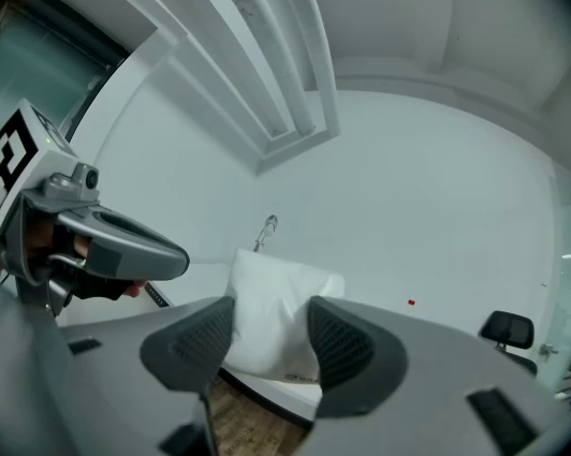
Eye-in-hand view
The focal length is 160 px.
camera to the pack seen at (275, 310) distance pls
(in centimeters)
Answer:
11.1 centimeters.
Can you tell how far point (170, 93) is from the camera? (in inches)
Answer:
19.1 inches.
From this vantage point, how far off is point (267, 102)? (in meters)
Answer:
0.929 meters.
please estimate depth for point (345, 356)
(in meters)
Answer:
0.073 meters.
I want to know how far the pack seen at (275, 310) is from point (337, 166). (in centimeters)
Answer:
104.1 centimeters.
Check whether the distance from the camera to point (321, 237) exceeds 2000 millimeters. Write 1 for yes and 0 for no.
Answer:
0
